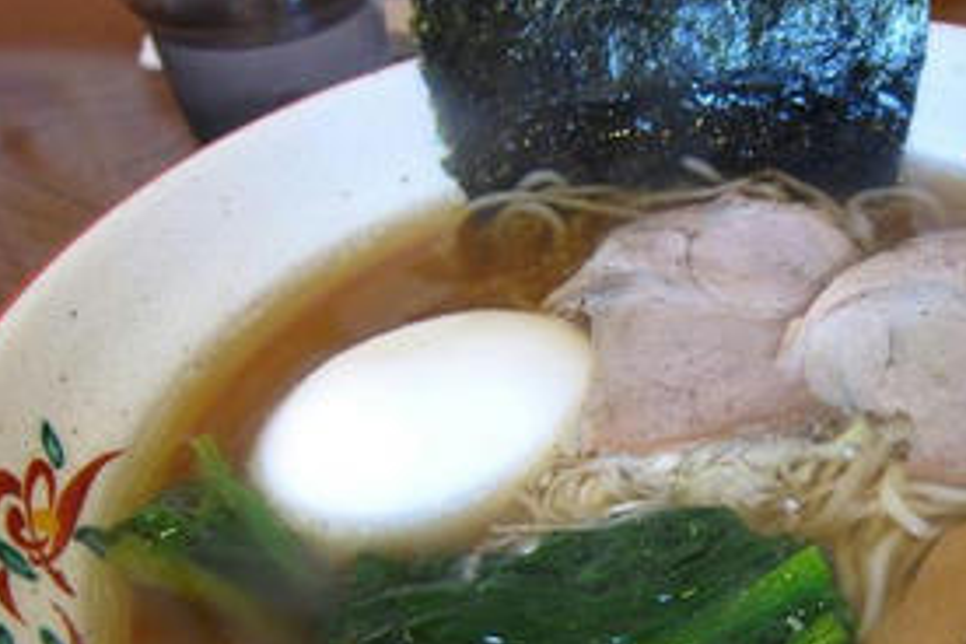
Input: Work out how far the boiled egg half at (421, 428) is from the camera's viewpoint. Tell me briefly.
Output: Close to 31.2 cm.
Input: Measure longest side of the boiled egg half at (421, 428). Tell me briefly.
Output: 5.5 cm.
